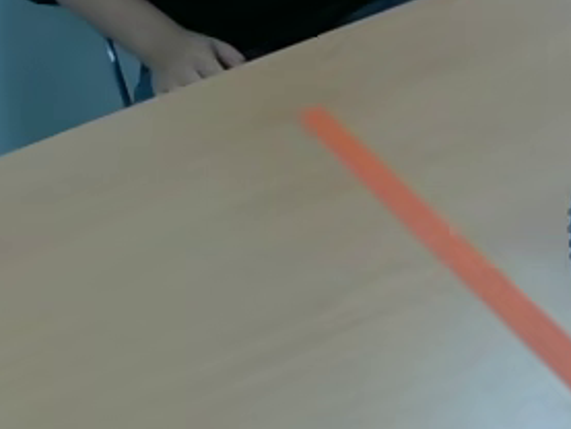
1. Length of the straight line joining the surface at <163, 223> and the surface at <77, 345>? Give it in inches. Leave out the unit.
3.9
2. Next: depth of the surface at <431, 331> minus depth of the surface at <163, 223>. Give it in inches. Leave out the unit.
-3.5
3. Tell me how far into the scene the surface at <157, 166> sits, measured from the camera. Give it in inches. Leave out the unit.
21.4
